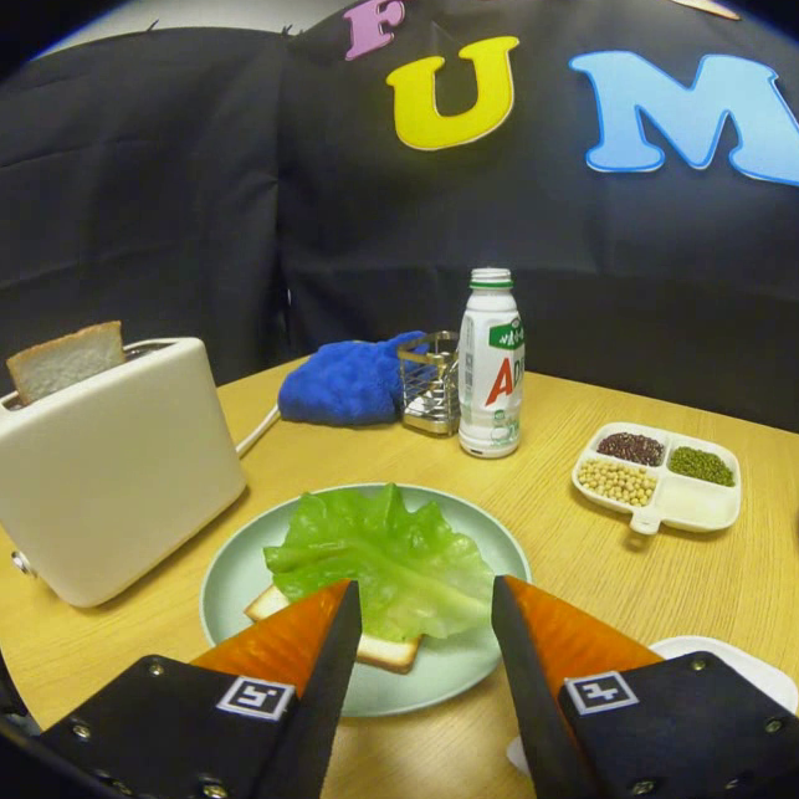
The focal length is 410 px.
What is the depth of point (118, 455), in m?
0.217
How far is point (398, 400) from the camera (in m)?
0.487
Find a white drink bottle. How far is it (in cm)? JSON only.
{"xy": [490, 365], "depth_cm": 36.9}
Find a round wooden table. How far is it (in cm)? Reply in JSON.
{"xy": [741, 583], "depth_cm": 21.1}
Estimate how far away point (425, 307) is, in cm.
74.5
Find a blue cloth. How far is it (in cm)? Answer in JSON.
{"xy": [349, 383], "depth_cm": 49.1}
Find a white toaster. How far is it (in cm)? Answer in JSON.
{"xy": [107, 477], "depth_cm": 20.8}
